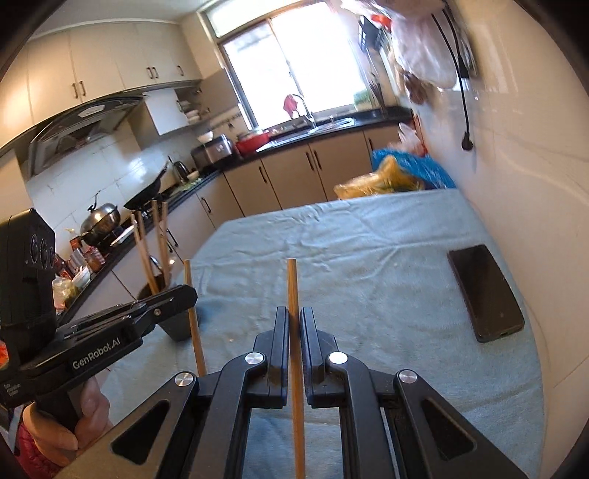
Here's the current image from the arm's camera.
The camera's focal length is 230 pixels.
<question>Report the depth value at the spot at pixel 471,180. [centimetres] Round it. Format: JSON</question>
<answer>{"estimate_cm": 49}</answer>
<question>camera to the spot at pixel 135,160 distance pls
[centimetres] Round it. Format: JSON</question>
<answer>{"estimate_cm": 141}</answer>
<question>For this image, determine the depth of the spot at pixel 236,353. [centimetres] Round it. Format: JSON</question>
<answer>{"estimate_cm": 30}</answer>
